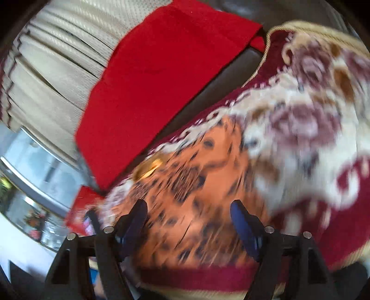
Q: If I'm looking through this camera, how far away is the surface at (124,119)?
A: 63.5 cm
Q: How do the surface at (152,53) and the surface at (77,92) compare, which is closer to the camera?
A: The surface at (152,53)
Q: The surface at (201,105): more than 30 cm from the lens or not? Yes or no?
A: Yes
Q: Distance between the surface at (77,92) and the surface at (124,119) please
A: 70.3 cm
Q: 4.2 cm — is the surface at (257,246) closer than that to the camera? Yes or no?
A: No
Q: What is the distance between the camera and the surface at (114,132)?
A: 69.4 cm
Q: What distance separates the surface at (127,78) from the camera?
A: 54.2 cm
